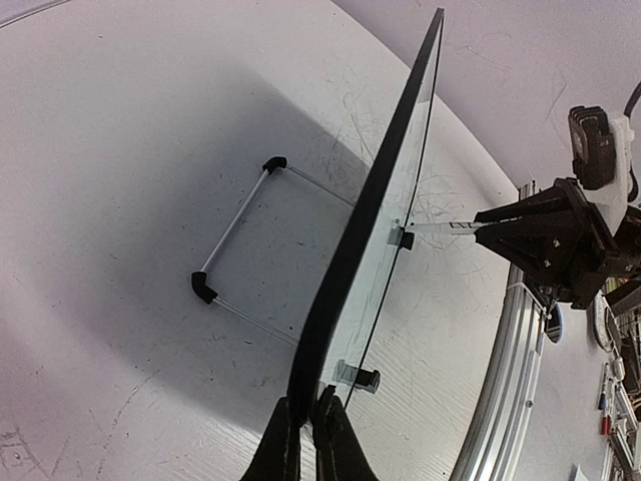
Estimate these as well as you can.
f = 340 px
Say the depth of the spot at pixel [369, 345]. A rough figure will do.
Approximately 30 centimetres.
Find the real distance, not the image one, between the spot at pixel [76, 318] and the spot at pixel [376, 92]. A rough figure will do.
48 centimetres
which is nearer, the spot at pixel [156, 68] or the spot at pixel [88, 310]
It's the spot at pixel [88, 310].
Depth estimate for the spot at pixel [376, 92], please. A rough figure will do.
Looks like 49 centimetres.
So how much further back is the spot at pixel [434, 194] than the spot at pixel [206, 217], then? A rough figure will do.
Roughly 17 centimetres farther from the camera.
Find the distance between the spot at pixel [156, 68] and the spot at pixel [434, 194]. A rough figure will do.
I'd say 38 centimetres.
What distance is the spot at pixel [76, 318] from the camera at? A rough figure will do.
It's about 19 centimetres away.
